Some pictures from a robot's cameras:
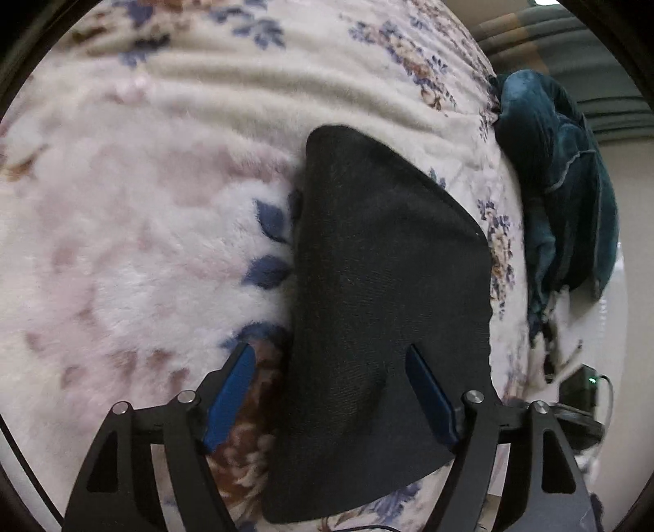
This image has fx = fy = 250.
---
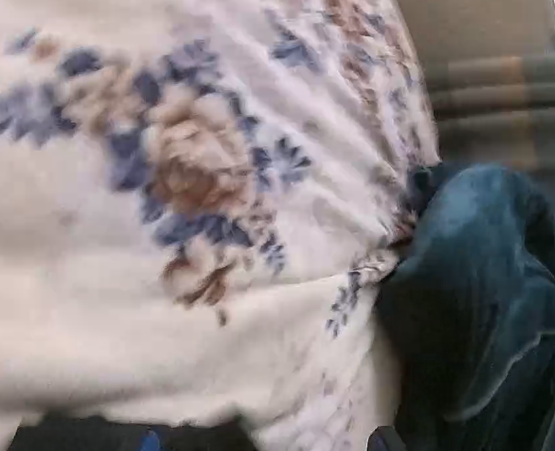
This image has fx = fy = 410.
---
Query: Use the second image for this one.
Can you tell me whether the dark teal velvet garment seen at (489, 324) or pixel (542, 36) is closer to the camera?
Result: The dark teal velvet garment seen at (489, 324).
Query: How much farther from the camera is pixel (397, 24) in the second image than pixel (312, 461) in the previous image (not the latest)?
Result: 27.4in.
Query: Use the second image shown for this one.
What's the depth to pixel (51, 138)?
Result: 6.3in.
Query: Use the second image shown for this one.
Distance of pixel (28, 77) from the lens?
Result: 5.9in.
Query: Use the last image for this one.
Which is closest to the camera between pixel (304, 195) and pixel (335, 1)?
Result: Pixel (304, 195).
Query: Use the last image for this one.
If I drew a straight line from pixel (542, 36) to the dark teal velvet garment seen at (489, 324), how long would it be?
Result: 38.5in.
